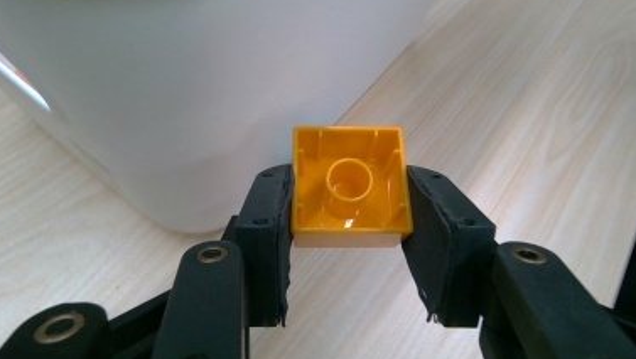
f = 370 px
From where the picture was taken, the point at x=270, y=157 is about 0.174 metres away.
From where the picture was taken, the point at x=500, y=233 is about 0.216 metres away.
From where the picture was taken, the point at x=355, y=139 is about 0.096 metres away.
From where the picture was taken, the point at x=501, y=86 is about 0.279 metres away.
